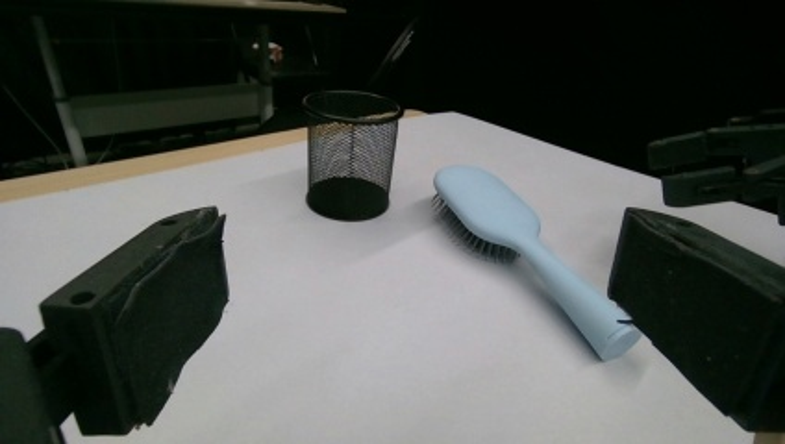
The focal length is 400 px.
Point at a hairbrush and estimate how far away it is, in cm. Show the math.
Position in the image: (500, 217)
Endpoints: (442, 170), (623, 351)
Span in the image = √((623 − 442)² + (351 − 170)²) = 256 px
Real span ≈ 21.1 cm
Distance = focal length × real span / span in the image = 400 × 21.1 / 256 = 33.0 cm
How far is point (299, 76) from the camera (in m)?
1.958
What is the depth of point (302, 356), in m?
0.239
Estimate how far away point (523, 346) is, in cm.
26.4
